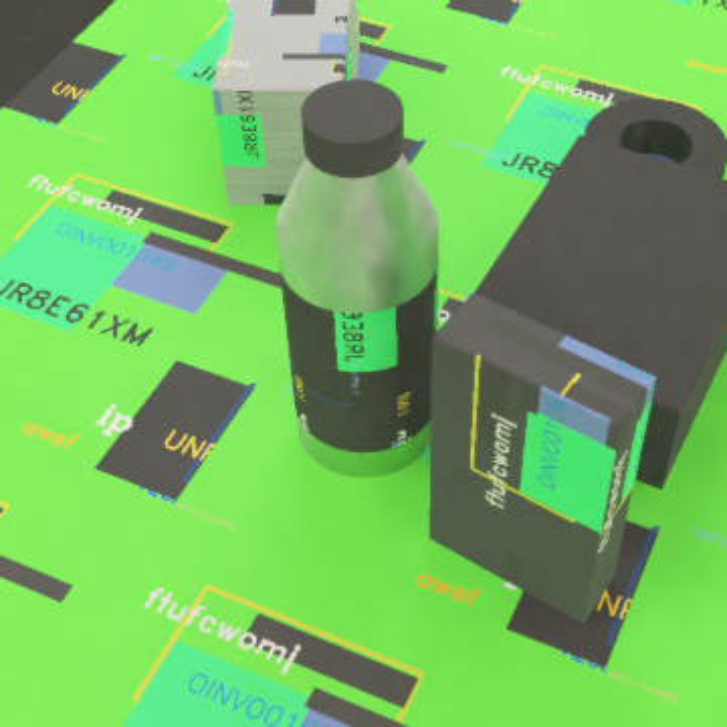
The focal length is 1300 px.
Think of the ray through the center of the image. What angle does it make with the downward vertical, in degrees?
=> 41
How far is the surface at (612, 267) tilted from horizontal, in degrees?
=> 0
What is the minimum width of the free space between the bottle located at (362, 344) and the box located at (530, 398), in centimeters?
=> 2.3
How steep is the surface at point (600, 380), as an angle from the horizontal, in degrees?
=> 0
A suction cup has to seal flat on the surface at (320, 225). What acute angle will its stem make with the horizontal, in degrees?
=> 24
